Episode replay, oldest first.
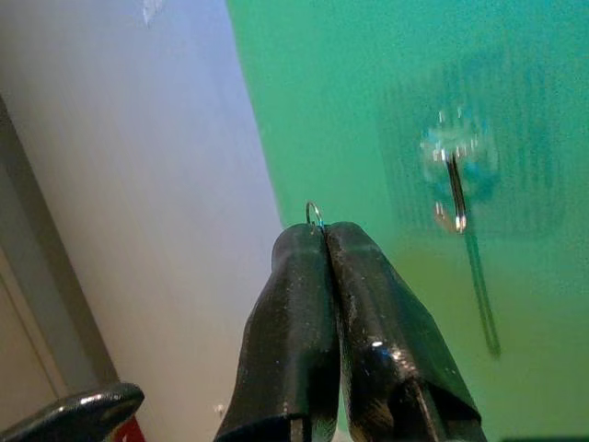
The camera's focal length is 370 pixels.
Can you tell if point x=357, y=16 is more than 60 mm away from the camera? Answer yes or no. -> yes
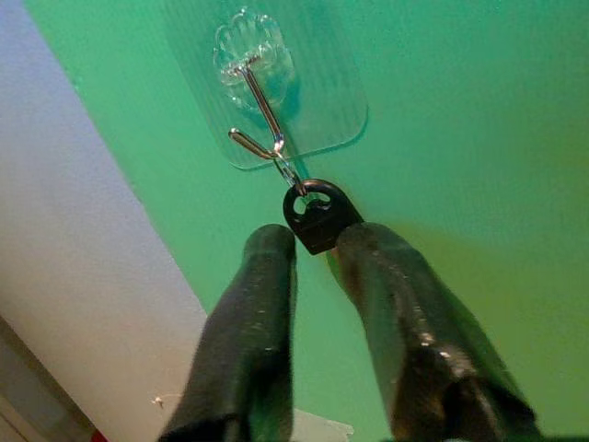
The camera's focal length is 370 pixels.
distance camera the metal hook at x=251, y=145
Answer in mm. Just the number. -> 111
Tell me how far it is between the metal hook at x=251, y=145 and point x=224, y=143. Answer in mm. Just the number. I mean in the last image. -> 12
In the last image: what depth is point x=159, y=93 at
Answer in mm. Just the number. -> 125
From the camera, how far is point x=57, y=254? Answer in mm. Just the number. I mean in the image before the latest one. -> 833
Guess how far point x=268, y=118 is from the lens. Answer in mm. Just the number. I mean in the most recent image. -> 104
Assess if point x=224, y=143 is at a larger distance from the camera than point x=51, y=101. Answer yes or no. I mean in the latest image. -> no
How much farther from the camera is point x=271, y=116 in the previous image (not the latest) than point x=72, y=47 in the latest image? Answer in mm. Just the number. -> 40
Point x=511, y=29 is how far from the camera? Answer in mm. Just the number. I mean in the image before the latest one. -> 99
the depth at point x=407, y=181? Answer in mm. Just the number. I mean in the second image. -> 96
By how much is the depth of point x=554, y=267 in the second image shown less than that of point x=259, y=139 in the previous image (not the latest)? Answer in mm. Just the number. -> 106
